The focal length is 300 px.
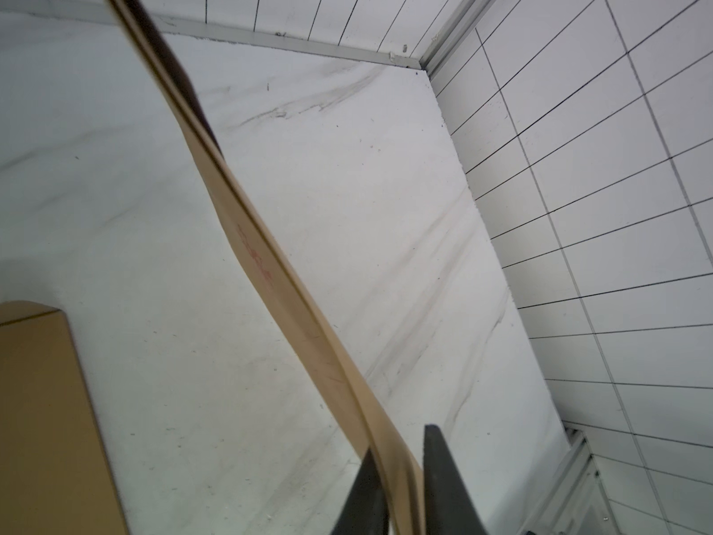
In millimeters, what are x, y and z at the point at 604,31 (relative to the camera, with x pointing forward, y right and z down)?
(342, 314, -281)

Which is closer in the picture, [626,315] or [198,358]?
[198,358]

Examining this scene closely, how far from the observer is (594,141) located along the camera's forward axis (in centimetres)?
37.9

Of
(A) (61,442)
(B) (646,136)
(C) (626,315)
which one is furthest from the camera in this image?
(C) (626,315)

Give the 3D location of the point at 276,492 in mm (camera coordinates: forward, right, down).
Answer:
(292, -73, 198)

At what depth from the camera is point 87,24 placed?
32.6 cm

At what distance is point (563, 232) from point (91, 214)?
22.86 inches

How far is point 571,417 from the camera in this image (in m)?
0.509

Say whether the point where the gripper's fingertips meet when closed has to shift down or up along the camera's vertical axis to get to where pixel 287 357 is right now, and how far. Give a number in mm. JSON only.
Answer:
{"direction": "down", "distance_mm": 38}

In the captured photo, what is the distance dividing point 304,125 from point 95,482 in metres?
0.379

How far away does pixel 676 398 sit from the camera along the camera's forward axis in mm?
368

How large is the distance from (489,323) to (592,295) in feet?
0.548

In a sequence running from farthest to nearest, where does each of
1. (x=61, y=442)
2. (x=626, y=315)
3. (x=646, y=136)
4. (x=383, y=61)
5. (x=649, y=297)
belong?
(x=383, y=61)
(x=626, y=315)
(x=649, y=297)
(x=646, y=136)
(x=61, y=442)

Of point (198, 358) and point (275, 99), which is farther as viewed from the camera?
point (275, 99)

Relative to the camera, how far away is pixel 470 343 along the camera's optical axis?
43.8cm

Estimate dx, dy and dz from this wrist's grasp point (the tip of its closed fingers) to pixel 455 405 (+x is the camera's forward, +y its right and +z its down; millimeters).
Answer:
(306, 126, 129)

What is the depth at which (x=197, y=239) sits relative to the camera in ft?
1.045

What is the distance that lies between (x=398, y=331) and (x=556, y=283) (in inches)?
11.89

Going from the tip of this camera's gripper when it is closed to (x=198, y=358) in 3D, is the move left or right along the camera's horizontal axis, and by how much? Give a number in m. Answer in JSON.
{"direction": "left", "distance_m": 0.153}

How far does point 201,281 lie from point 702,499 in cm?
71.6

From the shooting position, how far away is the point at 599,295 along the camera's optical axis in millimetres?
422

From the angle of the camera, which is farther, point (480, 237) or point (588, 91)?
point (480, 237)

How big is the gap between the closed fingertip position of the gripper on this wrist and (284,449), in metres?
0.252

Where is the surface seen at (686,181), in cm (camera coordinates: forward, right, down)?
(31.0, 39.5, -9.7)

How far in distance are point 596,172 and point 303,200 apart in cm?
40.8

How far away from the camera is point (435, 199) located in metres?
0.480

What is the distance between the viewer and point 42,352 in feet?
0.830
